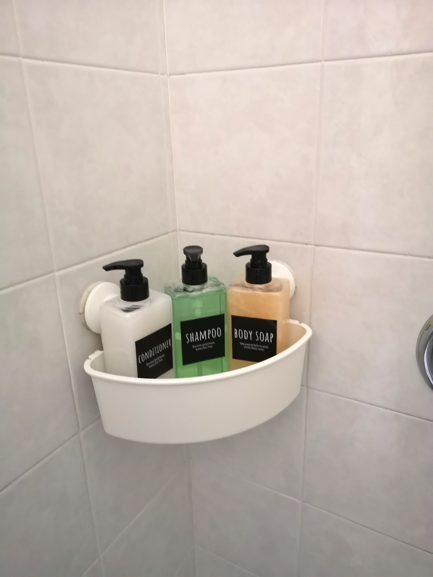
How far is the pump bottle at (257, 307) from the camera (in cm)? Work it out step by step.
Edge pixels: (256, 244), (256, 363)
Actual span ≈ 14.8 cm
Span in the image = 363 - 244 = 119 px
Focal length ≈ 450 px
Depth = focal length · actual span / span in the image = 450 · 14.8 / 119 = 56.0 cm
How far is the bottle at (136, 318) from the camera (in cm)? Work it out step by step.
Edge pixels: (134, 259), (136, 377)
Actual span ≈ 13.7 cm
Span in the image = √((136 - 134)² + (377 - 259)²) = 118 px
Depth = focal length · actual span / span in the image = 450 · 13.7 / 118 = 52.2 cm
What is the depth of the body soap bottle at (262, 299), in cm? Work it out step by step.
Edge pixels: (258, 244), (258, 362)
Actual span ≈ 14.7 cm
Span in the image = 362 - 244 = 118 px
Depth = focal length · actual span / span in the image = 450 · 14.7 / 118 = 56.1 cm
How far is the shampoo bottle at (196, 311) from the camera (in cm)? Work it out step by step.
Edge pixels: (189, 246), (206, 375)
Actual span ≈ 16.3 cm
Span in the image = √((206 - 189)² + (375 - 246)²) = 130 px
Depth = focal length · actual span / span in the image = 450 · 16.3 / 130 = 56.4 cm
